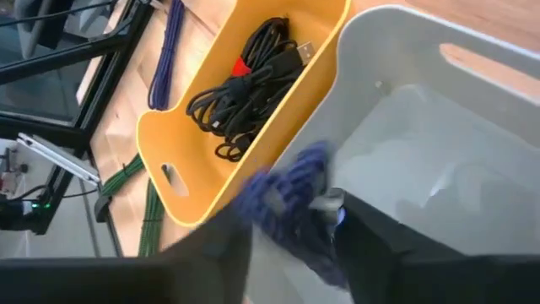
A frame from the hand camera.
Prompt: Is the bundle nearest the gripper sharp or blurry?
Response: Blurry

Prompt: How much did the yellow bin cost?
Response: I can't tell the yellow bin's price from the photo.

Prompt: How far is the grey bin seen at (x=440, y=143) from my fingertips in millimeters? Just the number.
Response: 119

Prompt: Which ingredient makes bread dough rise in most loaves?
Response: Yeast

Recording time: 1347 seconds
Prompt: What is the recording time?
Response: The recording time is 1347 seconds.

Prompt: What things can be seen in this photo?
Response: A yellow bin holding black cables, a grey bin, a blurry blue bundle by the gripper, and blue and green bundles of cord on a wooden surface are in view.

